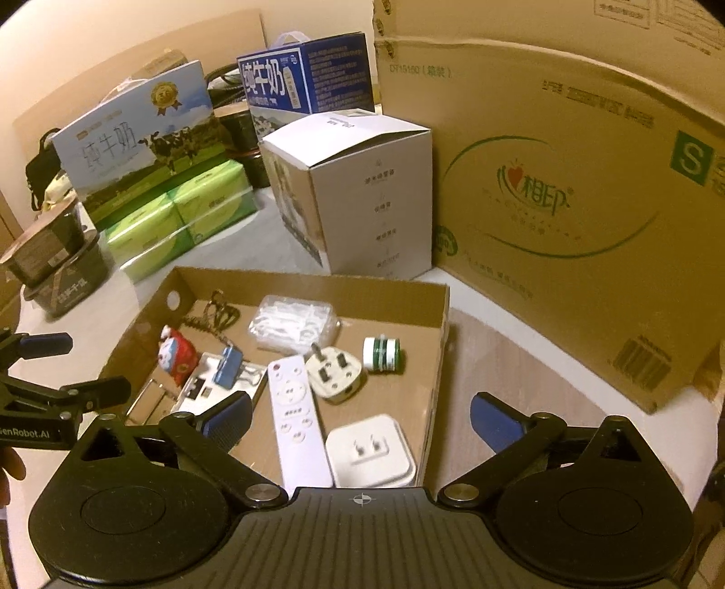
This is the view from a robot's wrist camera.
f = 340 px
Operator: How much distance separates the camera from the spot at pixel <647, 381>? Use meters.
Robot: 0.230 m.
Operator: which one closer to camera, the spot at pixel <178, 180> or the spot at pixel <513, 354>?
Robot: Looks like the spot at pixel <513, 354>.
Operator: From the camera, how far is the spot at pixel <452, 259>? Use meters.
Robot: It's 0.390 m away.
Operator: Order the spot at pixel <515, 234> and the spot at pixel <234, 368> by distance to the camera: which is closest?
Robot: Looks like the spot at pixel <515, 234>.
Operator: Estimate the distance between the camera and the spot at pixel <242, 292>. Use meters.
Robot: The depth is 0.388 m.
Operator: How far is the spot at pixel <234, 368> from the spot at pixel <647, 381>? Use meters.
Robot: 0.415 m
